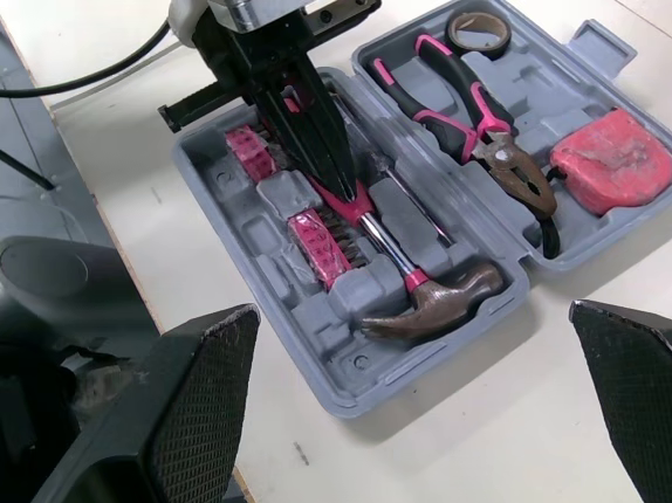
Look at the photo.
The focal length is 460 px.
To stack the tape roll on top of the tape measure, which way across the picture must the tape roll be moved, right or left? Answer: right
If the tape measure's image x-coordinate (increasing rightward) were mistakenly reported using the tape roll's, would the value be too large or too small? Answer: too small
